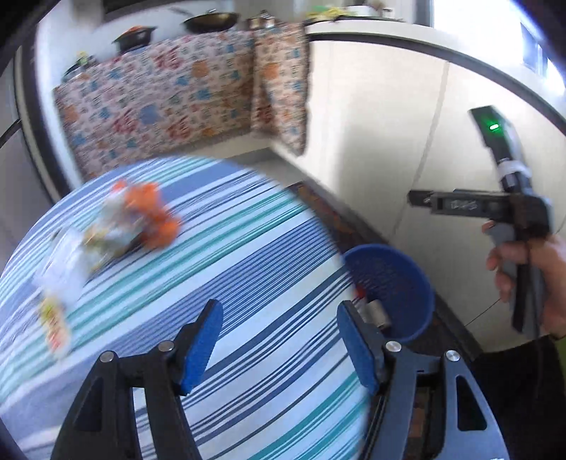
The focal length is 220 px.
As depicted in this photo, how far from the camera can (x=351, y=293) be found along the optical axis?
0.577 ft

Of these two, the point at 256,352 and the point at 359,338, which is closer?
the point at 359,338

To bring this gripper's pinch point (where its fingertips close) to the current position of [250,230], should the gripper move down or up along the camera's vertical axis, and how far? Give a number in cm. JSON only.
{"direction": "up", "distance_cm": 5.0}

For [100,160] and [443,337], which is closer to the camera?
[443,337]

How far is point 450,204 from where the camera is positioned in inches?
5.45

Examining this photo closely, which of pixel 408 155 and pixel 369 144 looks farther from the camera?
pixel 369 144

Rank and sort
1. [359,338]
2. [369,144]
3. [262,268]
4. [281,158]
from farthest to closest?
[281,158] > [369,144] > [262,268] > [359,338]

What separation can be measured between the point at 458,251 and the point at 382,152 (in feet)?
1.206

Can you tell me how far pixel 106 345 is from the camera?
0.427ft

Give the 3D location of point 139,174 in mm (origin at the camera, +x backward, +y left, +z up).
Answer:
(-333, 262, 133)

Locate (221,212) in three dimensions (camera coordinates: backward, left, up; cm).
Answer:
(-24.8, 6.8, 3.8)

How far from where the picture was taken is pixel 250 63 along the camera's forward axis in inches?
29.98

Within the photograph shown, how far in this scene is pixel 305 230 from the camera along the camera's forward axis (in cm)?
22.9

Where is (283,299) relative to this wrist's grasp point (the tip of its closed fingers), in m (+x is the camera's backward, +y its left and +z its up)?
(-0.043, -0.004, -0.010)

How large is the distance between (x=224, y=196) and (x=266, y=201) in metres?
0.057

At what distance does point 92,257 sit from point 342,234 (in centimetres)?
82.8

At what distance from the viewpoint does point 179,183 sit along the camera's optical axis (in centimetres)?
30.0

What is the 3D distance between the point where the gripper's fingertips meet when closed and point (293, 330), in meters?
0.040

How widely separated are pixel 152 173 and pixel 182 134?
0.697 m

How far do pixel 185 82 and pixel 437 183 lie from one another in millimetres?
1018

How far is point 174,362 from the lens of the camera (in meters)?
0.066

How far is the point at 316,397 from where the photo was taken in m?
0.119

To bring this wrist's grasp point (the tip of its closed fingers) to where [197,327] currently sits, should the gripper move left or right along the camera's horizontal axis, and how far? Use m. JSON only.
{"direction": "left", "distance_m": 0.035}

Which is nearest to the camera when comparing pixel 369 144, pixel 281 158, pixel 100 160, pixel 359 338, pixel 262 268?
pixel 359 338

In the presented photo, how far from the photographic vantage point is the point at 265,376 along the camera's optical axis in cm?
13.0

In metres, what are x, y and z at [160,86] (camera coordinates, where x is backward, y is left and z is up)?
(-0.640, 0.507, 0.673)

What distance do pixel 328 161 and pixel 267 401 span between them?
847 millimetres
